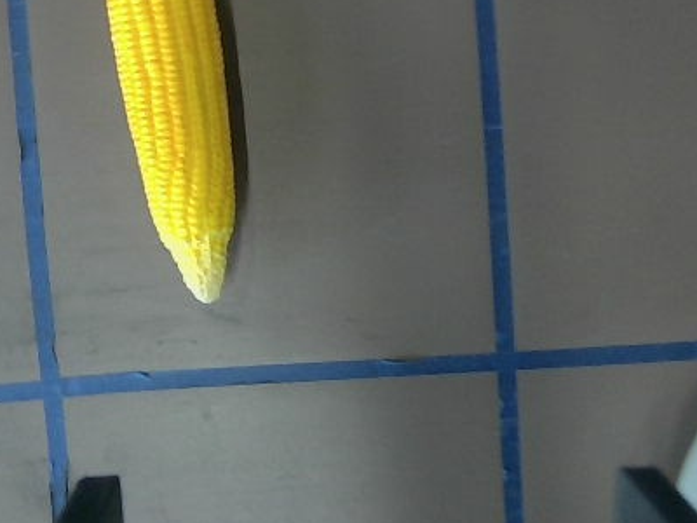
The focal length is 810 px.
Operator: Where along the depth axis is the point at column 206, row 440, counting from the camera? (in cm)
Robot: About 43.6cm.
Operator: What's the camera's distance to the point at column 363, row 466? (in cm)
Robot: About 44.0cm.
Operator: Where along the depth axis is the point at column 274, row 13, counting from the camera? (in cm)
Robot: About 40.7cm.
